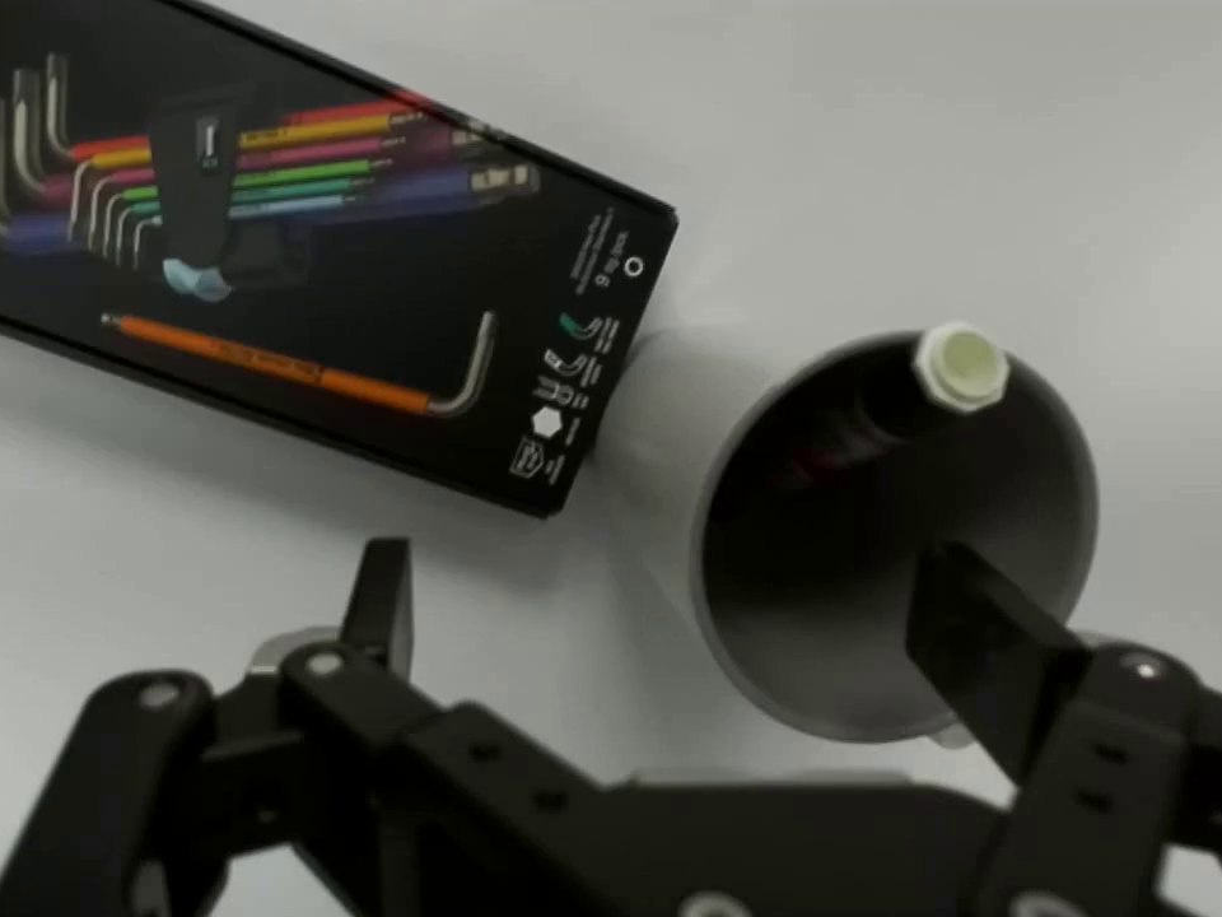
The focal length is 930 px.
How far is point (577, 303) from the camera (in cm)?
25.7
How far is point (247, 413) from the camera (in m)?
0.25
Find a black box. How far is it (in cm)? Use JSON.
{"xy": [271, 255], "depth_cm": 24.4}
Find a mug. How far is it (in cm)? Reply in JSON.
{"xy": [679, 420], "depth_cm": 20.5}
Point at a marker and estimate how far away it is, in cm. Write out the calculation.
Pixel: (946, 371)
Endpoints: (868, 373), (902, 446)
Size in pixels = √((902 − 868)² + (446 − 373)²) = 81 px
Physical size ≈ 1.5 cm
Depth = focal length × physical size ÷ size in pixels = 930 × 1.5 ÷ 81 = 17.2 cm
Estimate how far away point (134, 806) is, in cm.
9.0
